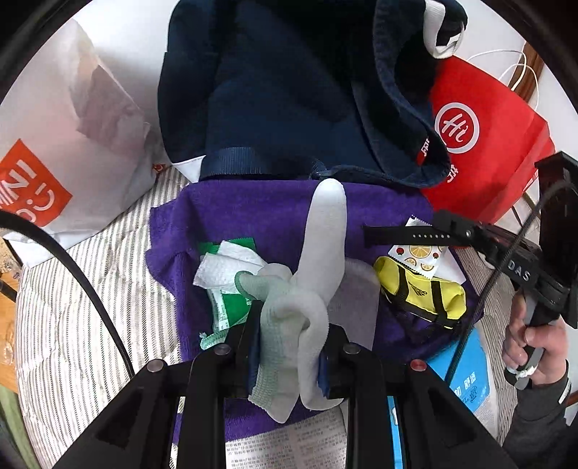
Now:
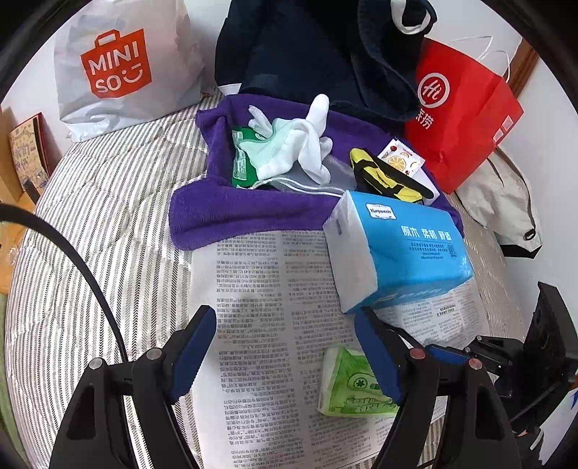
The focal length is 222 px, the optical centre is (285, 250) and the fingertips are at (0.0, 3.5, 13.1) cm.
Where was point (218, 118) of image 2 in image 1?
[174, 258]
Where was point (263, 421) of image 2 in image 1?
out of view
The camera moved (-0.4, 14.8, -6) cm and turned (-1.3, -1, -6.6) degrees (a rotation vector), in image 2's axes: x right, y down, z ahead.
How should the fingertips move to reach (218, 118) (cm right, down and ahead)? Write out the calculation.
Same point in image 1: (174, 258)
Lens distortion: too large to triangulate
Depth ≈ 21.7 cm
Right of the camera ≈ -7.8 cm
Down from the camera ≈ -15.5 cm
From the fingertips = (right, down, depth) - fingertips = (-7.8, -15.5, 21.7) - (0.0, 3.5, 13.1) = (-7.8, -19.0, 8.6) cm
Between the fingers? no
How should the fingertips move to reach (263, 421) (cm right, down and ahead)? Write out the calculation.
Same point in image 1: out of view, so can't triangulate
Depth ≈ 11.9 cm
Right of the camera ≈ -1.5 cm
Down from the camera ≈ 11.7 cm
From the fingertips = (right, down, depth) - fingertips = (-1.5, 11.7, 11.9) - (0.0, 3.5, 13.1) = (-1.5, 8.2, -1.2) cm
Between the fingers? no
